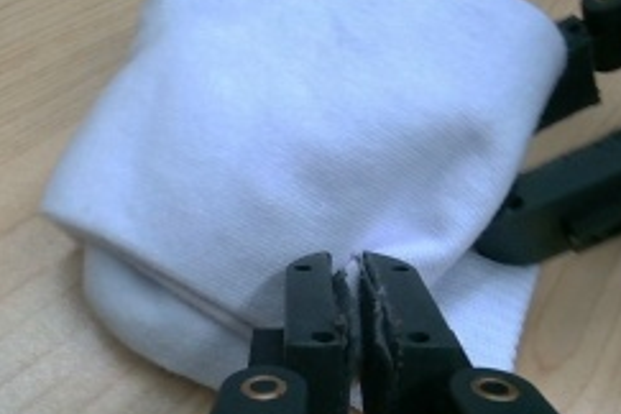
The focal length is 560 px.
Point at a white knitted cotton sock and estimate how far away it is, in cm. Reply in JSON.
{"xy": [313, 126], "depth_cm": 9.0}
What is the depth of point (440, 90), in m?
0.092
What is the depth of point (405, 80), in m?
0.092
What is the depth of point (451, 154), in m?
0.092
